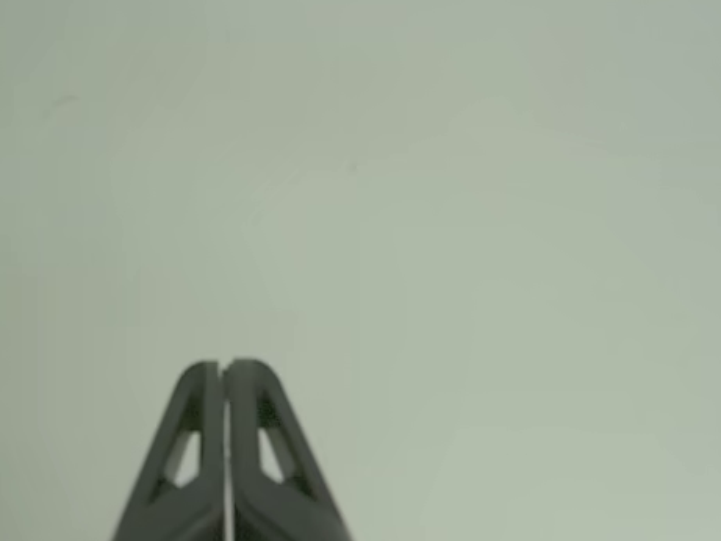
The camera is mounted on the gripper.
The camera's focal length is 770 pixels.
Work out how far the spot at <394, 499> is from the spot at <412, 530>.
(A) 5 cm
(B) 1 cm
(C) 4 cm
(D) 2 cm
(A) 5 cm
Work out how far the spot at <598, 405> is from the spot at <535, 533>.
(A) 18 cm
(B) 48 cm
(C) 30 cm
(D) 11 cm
(A) 18 cm
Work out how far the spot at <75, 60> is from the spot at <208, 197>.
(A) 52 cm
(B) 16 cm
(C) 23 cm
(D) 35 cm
(B) 16 cm
